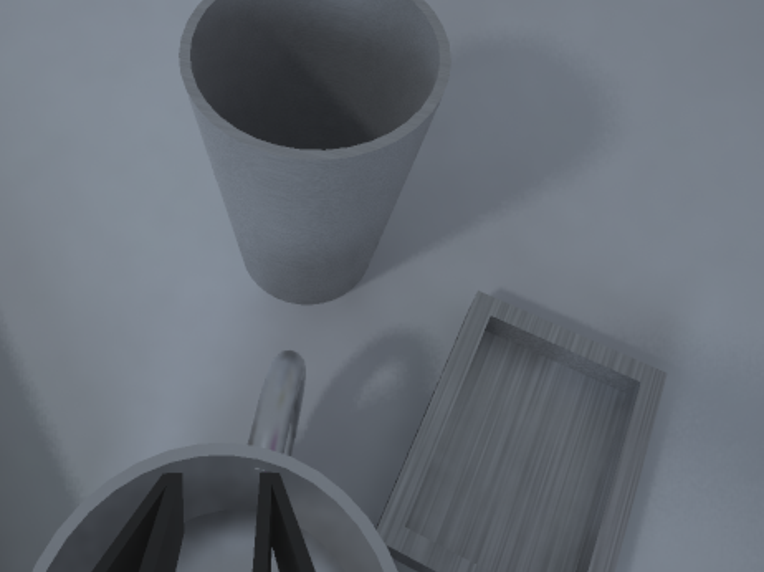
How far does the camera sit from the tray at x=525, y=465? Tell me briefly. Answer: Looks like 25.3 cm.
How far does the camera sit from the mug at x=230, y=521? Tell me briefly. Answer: Looks like 24.3 cm.
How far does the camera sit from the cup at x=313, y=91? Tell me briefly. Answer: Looks like 26.4 cm.
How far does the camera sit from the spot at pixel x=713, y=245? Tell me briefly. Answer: Looks like 30.1 cm.
